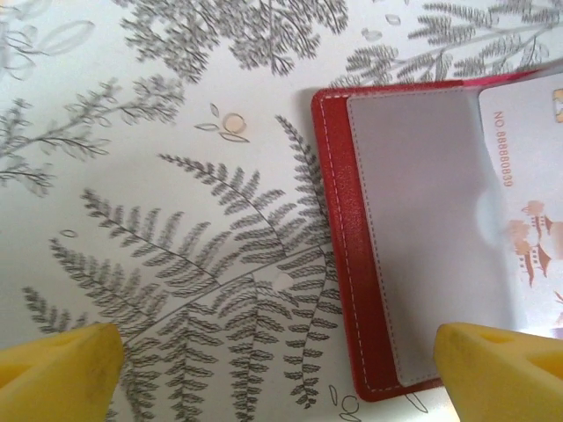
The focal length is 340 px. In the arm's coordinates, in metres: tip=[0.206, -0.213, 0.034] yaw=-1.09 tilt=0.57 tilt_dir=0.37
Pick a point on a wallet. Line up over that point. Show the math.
Wallet: at (347, 265)
Spot straight below the gripper: (285, 320)
Error right in the image ≈ 0.021 m
Error up in the image ≈ 0.018 m
Image right, in the arm's axes = (cos(yaw), sin(yaw)) = (cos(-1.09), sin(-1.09)) = (0.462, -0.887)
Image up, in the arm's axes = (-sin(yaw), cos(yaw)) = (0.887, 0.462)
Move = error right * image right + error up * image up = 0.021 * (0.462, -0.887) + 0.018 * (0.887, 0.462) = (0.026, -0.010) m
Target = tip + move = (0.206, -0.213) + (0.026, -0.010) = (0.232, -0.223) m
Distance to move = sqrt(0.026^2 + (-0.010)^2) = 0.028 m
Lined up to begin with (within 0.02 m)? 0.028 >= 0.02, so no
